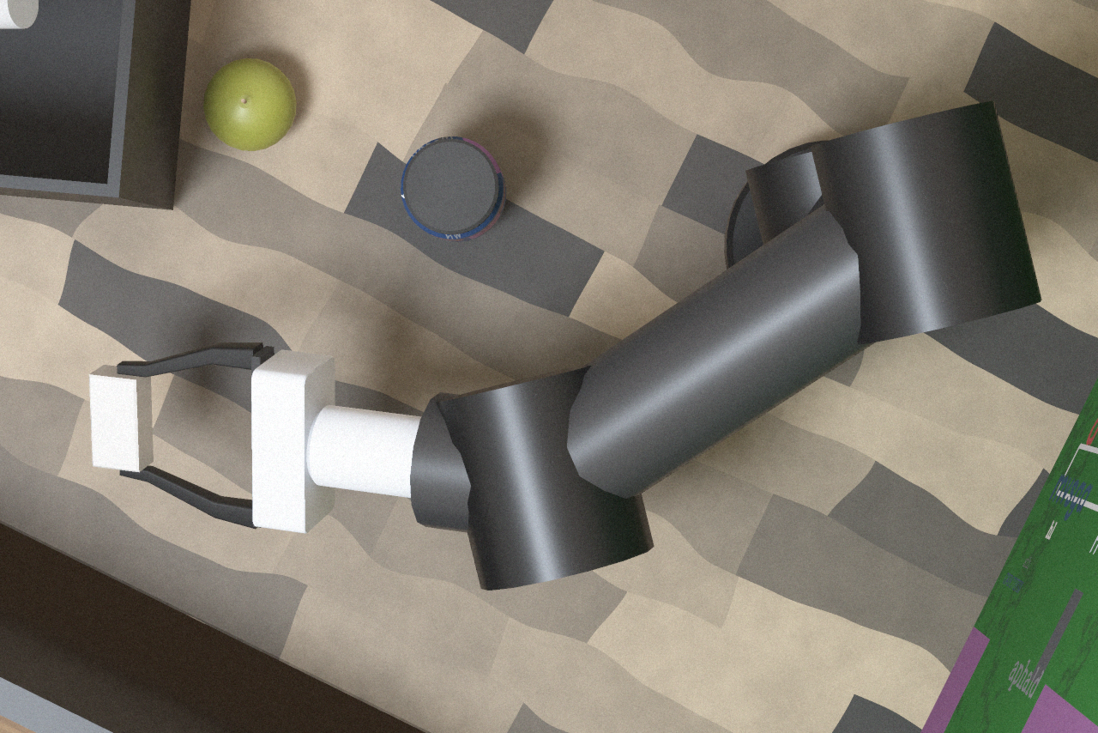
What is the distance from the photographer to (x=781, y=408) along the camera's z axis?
182.9 cm

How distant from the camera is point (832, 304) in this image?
1.510 m

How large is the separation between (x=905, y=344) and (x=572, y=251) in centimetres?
23.1

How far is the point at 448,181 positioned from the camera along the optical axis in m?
1.717

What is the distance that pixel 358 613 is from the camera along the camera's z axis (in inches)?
72.24

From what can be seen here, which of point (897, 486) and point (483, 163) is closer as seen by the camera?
point (483, 163)

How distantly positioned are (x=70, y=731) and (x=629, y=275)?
486mm

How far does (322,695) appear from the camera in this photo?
2041 mm

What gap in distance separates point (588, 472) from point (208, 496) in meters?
0.262

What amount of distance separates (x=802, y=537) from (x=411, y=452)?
33.7 cm

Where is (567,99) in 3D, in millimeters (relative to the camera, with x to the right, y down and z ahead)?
(12, -178, 1826)

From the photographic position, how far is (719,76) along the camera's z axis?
71.83 inches

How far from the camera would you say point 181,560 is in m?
1.835

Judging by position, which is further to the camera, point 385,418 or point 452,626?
point 452,626

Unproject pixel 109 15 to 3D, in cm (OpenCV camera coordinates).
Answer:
(-29.3, -23.3, 182.4)

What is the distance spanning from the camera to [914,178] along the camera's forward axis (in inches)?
58.06

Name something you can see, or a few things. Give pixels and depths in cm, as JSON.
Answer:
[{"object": "jar", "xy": [453, 189], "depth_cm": 171.7}]
